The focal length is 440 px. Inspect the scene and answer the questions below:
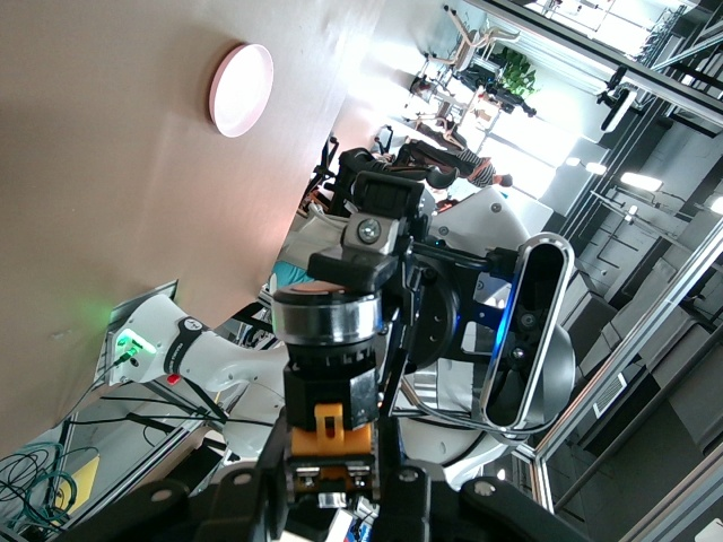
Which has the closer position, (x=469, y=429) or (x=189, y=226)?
(x=469, y=429)

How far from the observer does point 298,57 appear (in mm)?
1030

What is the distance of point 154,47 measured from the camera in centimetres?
63.2

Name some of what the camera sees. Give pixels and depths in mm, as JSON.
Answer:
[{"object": "switch", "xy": [333, 384], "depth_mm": 134}]

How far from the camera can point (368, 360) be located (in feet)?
0.476

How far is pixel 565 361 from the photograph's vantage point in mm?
300

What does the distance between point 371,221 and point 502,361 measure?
4.26 inches

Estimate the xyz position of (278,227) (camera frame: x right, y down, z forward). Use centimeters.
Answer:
(-29.6, -16.5, 149.6)

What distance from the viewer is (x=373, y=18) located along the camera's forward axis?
51.81 inches

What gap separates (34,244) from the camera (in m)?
0.617

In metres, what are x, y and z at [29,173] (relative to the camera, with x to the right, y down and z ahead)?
(-0.430, -0.132, 0.556)

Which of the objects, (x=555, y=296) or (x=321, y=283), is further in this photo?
(x=555, y=296)

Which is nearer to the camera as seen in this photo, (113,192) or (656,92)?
(113,192)

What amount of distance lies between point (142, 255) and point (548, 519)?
910 mm

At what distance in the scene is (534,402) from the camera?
28.4 centimetres

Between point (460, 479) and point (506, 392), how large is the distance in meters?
0.233

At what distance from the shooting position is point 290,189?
4.627 feet

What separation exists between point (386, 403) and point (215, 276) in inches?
44.20
